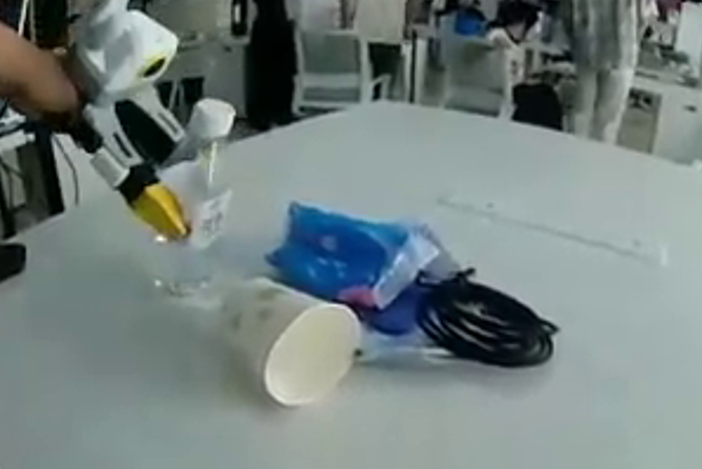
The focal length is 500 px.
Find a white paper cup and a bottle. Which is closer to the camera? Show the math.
White paper cup: at (295, 340), depth ≈ 30.5 cm
Bottle: at (184, 267), depth ≈ 46.7 cm
Comparison: 30.5 < 46.7
Closer: white paper cup
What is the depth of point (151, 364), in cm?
34.3
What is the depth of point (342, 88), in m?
2.858
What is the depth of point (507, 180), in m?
0.745
